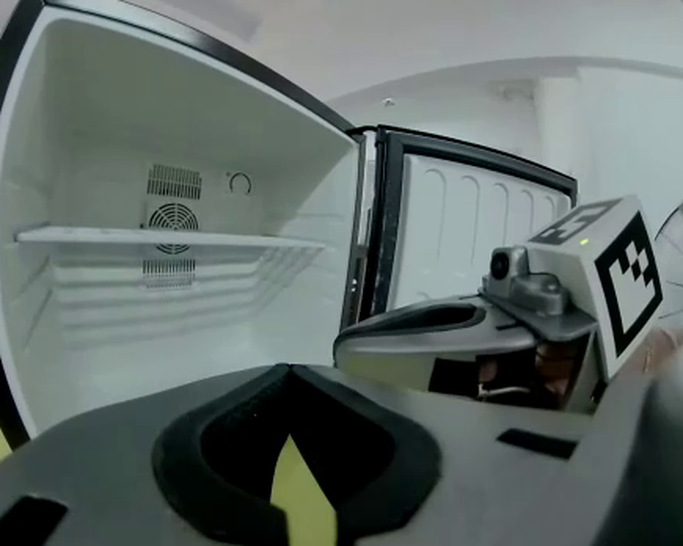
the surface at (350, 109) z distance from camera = 2090 mm
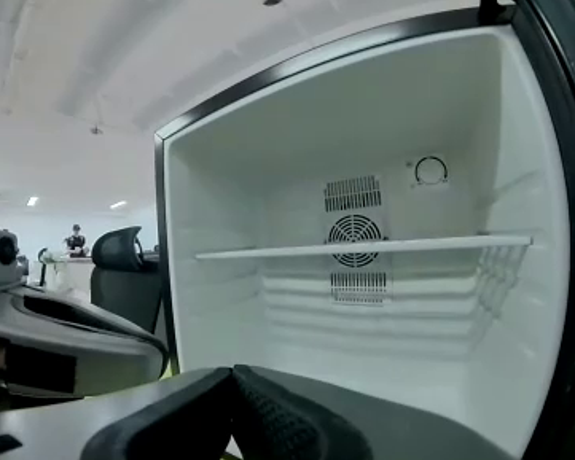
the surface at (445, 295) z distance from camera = 324 mm
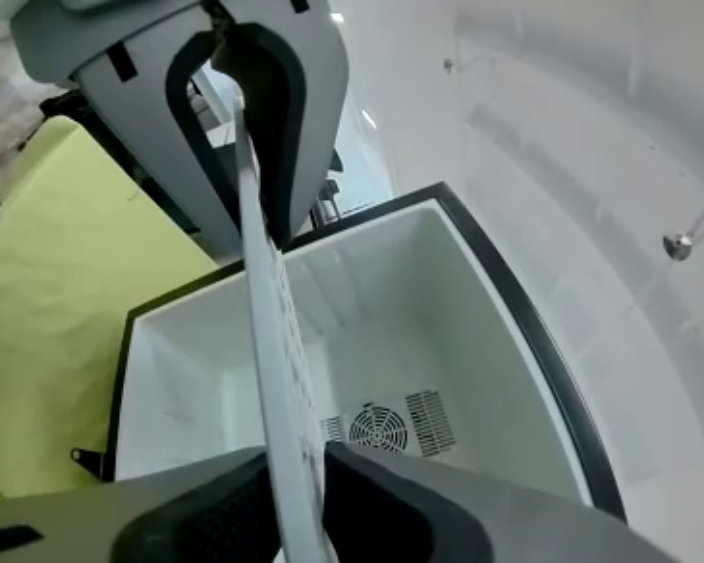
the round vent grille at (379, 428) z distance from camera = 381 mm
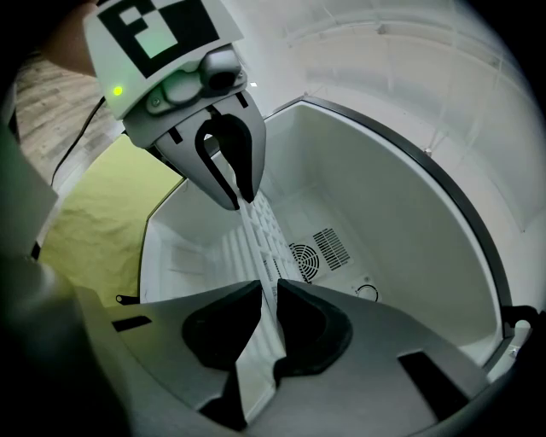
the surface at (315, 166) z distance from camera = 274 mm
